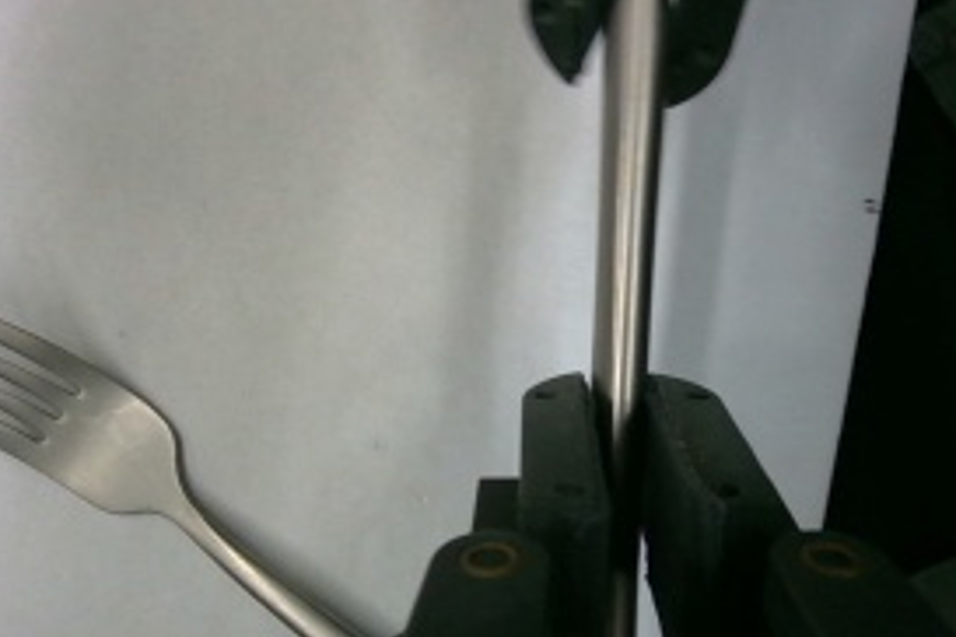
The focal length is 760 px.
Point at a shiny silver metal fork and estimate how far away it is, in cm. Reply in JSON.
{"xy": [61, 418], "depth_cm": 15.2}
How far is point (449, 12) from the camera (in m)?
0.150
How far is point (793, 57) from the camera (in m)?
0.149
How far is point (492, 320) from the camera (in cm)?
15.0
